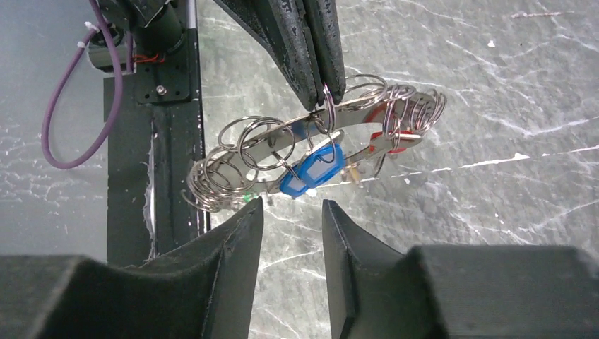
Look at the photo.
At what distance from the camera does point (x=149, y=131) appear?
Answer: The camera is 398 millimetres from point (x=149, y=131).
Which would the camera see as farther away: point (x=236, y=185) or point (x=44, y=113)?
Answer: That's point (x=44, y=113).
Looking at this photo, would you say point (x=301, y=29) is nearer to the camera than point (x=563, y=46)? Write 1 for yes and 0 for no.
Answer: 1
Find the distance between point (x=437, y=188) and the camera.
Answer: The depth is 398 millimetres.
